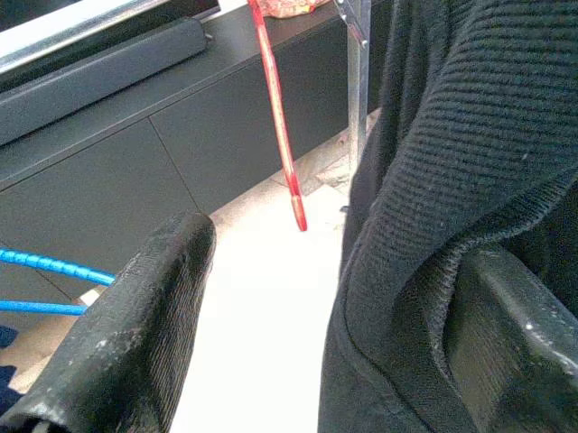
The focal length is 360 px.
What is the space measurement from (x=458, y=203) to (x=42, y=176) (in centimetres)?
74.1

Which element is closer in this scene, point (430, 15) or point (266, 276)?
point (430, 15)

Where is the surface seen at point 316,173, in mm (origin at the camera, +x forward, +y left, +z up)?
(1201, -75, 146)

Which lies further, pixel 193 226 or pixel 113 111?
pixel 113 111

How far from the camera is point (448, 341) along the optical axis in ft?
0.27

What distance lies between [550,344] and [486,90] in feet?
0.14

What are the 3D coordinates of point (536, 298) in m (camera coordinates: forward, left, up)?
(0.064, -0.042, -0.014)

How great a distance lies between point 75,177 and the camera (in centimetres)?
66.7

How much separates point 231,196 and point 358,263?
826 millimetres

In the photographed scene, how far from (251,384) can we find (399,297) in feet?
2.63

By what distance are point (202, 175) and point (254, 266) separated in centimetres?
30.4

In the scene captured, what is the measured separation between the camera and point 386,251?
0.08 m

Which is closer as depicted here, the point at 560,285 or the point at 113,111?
the point at 560,285

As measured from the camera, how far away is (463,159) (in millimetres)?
65

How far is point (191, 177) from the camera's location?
80.8cm

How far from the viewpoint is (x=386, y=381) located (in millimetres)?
110

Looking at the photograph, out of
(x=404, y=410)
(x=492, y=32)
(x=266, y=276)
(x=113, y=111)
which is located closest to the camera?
(x=492, y=32)

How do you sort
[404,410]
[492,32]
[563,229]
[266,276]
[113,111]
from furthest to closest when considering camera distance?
[266,276]
[113,111]
[404,410]
[563,229]
[492,32]

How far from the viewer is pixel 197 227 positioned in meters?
0.09

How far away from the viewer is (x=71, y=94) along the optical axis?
2.356 feet

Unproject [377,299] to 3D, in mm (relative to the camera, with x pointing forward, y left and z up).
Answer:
(91, -21, -21)

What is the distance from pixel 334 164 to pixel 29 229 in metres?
0.86

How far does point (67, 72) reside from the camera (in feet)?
2.32
